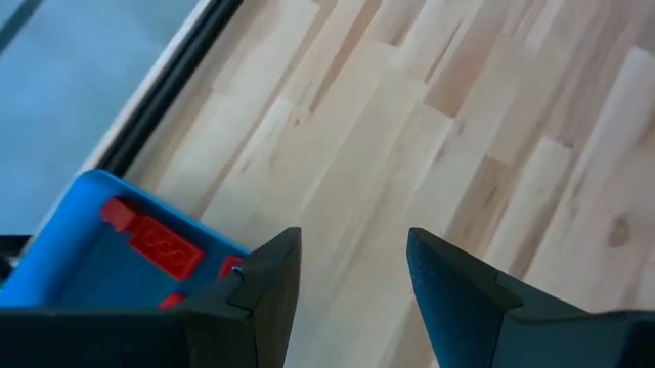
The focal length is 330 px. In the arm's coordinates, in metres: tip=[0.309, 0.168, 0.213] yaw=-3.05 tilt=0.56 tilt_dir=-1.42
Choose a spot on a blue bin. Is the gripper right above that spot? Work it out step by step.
Blue bin: pixel (71, 255)
Where the gripper would land: (350, 253)
Offset right in the picture: about -0.265 m
Offset up in the picture: about -0.002 m
Picture right, in the arm's axes = (cos(yaw), sin(yaw)) = (cos(-3.05), sin(-3.05)) = (-0.996, -0.091)
Picture up, in the arm's axes = (-sin(yaw), cos(yaw)) = (0.091, -0.996)
Move = offset right * picture right + offset up * picture up = -0.265 * (-0.996, -0.091) + (-0.002) * (0.091, -0.996) = (0.264, 0.026) m
New position = tip + move = (0.309, 0.168) + (0.264, 0.026) = (0.573, 0.194) m
Length of the move = sqrt(0.264^2 + 0.026^2) = 0.265 m
Lined up (within 0.02 m)? 0.265 >= 0.02, so no
